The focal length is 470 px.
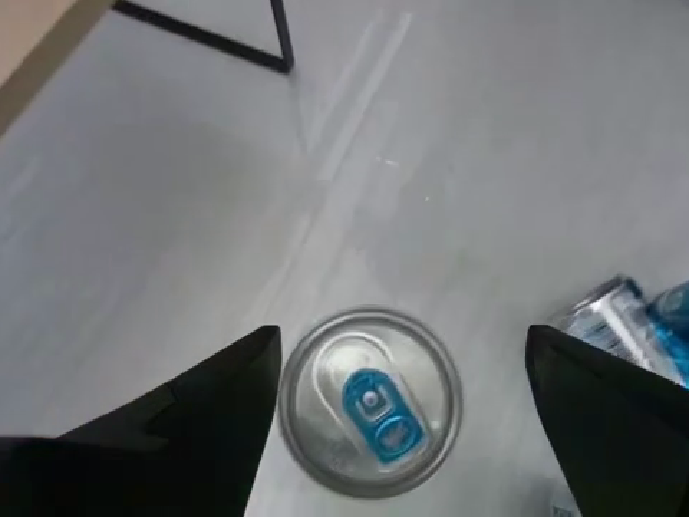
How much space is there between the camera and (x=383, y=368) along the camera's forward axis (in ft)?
0.43

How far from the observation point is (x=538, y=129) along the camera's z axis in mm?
310

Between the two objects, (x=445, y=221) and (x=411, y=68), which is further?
(x=411, y=68)

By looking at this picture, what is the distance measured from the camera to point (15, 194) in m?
0.30

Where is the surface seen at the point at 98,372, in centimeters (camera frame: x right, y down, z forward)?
(-13.8, 6.4, 26.3)

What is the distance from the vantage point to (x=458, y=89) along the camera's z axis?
0.32 metres

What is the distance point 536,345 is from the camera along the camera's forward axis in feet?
0.32

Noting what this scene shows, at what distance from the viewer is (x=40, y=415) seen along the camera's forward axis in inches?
10.07

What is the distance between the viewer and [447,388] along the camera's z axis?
129mm

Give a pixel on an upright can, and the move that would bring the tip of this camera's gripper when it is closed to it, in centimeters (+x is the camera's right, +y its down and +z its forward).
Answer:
[368, 402], offset (-0.7, 1.9, 1.7)

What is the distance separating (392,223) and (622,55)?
0.21 metres

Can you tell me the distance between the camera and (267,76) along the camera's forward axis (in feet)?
1.08

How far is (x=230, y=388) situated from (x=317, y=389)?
2.30 inches

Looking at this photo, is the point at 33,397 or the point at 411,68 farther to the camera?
the point at 411,68

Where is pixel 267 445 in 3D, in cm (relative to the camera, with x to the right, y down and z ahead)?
(-4.1, 10.0, 24.8)

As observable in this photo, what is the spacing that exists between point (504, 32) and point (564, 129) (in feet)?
0.29

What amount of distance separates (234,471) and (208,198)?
242mm

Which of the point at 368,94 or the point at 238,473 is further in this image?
the point at 368,94
